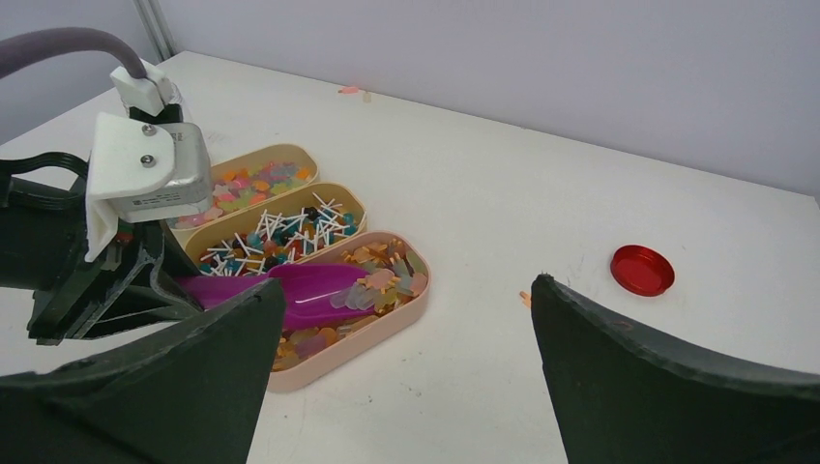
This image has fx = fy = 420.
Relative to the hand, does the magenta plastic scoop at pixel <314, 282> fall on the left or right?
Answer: left
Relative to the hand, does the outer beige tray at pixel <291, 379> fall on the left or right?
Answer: left
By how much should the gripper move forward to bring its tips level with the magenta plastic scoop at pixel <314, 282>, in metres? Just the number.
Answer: 0.133
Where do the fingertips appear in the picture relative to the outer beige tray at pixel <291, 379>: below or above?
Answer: Above.
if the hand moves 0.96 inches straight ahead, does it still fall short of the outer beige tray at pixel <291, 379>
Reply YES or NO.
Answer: YES.
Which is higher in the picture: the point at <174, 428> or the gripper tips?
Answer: The gripper tips.
